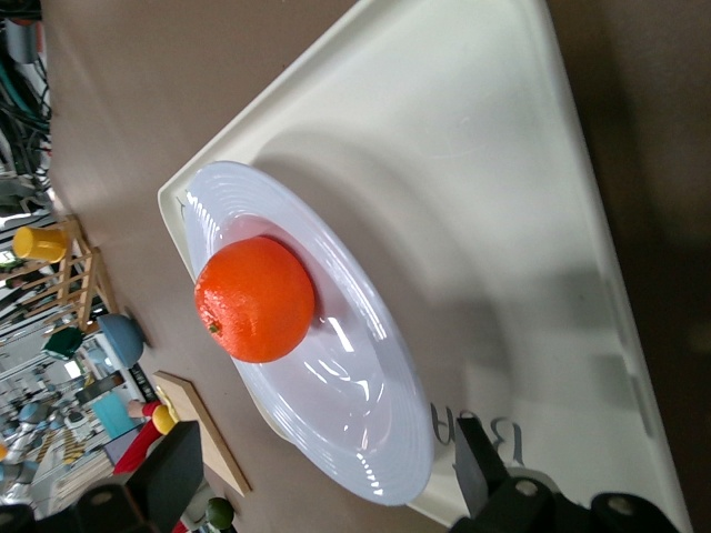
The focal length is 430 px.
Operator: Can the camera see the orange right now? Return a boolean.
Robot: True
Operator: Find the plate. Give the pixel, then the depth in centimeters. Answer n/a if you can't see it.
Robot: (356, 378), 28.1 cm
